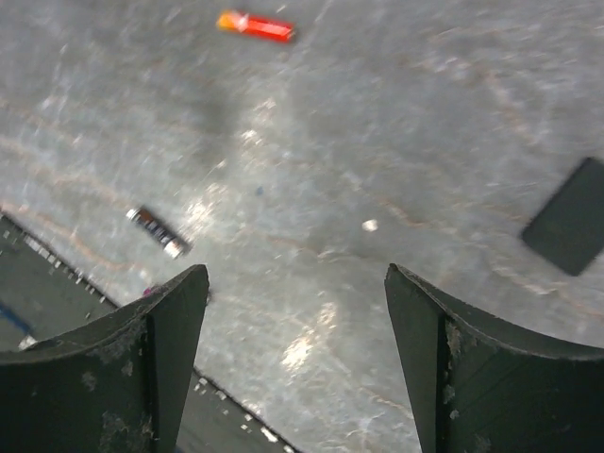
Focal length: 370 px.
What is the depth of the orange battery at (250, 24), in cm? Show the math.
Actual span ≈ 4.4 cm
Endpoints: (218, 18), (293, 33)
Span in the image = √((293 − 218)² + (33 − 18)²) = 76 px
Distance = focal length × actual span / span in the image = 370 × 4.4 / 76 = 21.4 cm
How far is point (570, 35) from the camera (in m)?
0.191
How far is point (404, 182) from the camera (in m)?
0.214
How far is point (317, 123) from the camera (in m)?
0.217
